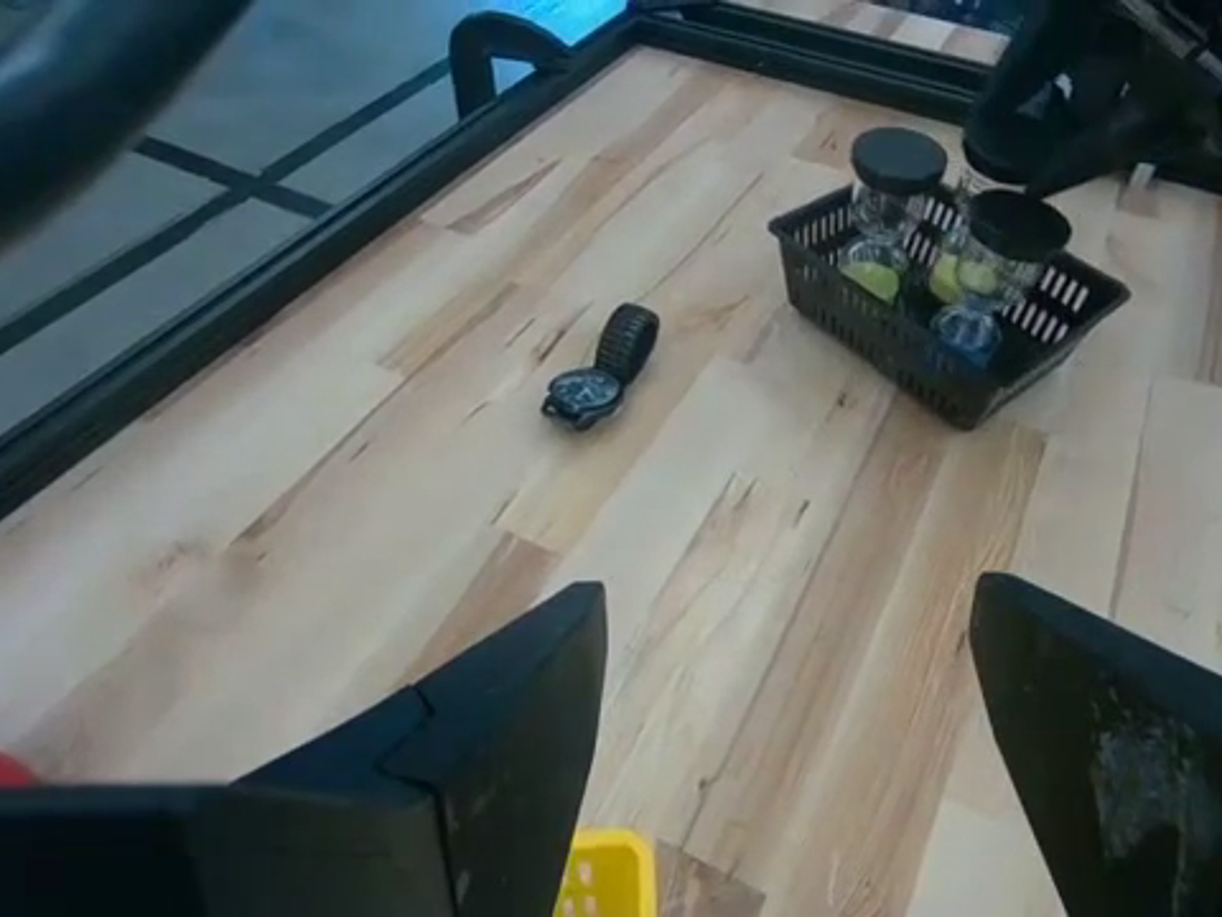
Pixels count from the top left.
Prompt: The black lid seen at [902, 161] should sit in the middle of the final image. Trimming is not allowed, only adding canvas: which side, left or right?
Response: right

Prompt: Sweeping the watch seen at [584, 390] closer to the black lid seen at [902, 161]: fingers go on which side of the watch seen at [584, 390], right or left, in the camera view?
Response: left

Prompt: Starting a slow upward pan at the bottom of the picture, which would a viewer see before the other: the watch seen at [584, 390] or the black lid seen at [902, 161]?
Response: the watch

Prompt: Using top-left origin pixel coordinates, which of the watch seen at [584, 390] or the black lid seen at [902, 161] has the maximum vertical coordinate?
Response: the watch

